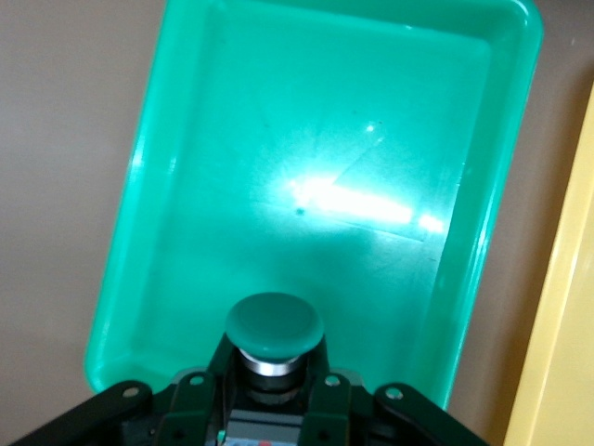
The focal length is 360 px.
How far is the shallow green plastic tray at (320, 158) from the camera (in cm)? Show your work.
Physical span ≈ 24.9 cm
Edges: (132, 154), (490, 236)
Apparent span = √((490 − 132)² + (236 − 154)²) = 367 px
Depth = focal length × physical span ÷ apparent span = 360 × 24.9 ÷ 367 = 24.4 cm
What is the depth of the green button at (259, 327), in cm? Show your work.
Physical span ≈ 3.8 cm
Edges: (225, 327), (322, 327)
Apparent span = 322 − 225 = 97 px
Depth = focal length × physical span ÷ apparent span = 360 × 3.8 ÷ 97 = 14.1 cm
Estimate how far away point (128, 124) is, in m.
0.284
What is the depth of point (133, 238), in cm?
26.6
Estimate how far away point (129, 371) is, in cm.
27.4
